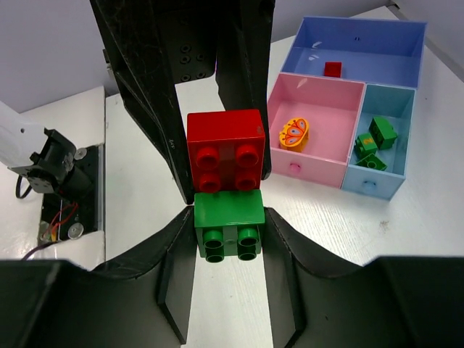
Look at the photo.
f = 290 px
Suppose the lens is sharp at the distance of the green studded plastic brick at (365, 144). Is the square red studded plastic brick at (225, 139) blurry from being in front of the focus or behind the focus?
Answer:
in front of the focus
Exchanging the square red studded plastic brick at (225, 139) with the green studded plastic brick at (365, 144), does the green studded plastic brick at (365, 144) travel toward the image's left or right side?
Answer:
left
A helper must lay a rope straight from the camera to one object. Which requires the shortest rope, the green lego at (229, 217) or the green studded plastic brick at (365, 144)?
Answer:
the green lego
Answer true or false: the green lego at (229, 217) is to the right of the green studded plastic brick at (365, 144).
Answer:
false
Were the photo printed and hung upside down on a wall, which of the green studded plastic brick at (365, 144) or the green lego at (229, 217) would be seen nearer the ceiling?
Answer:
the green lego
